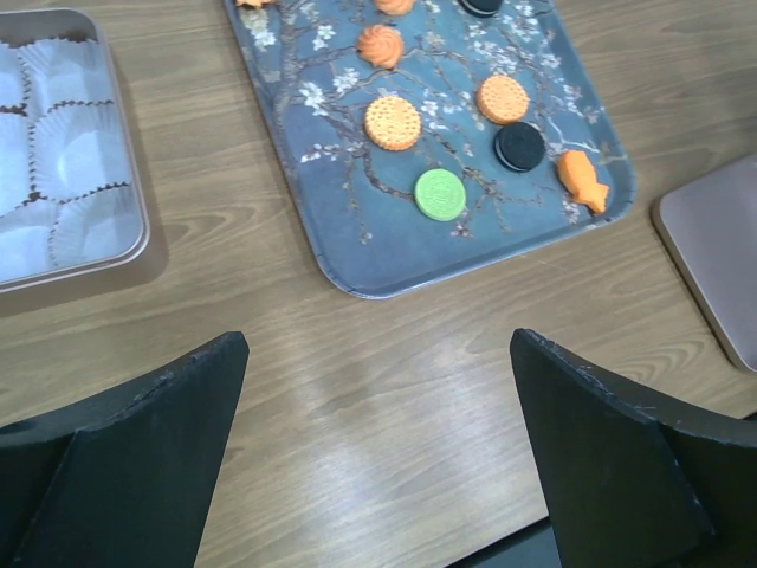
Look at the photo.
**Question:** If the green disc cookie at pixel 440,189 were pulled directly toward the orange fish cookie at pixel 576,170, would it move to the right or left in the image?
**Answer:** Right

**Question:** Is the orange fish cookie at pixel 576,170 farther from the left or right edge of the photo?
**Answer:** Left

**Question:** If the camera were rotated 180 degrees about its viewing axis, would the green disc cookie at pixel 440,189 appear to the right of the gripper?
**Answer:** No

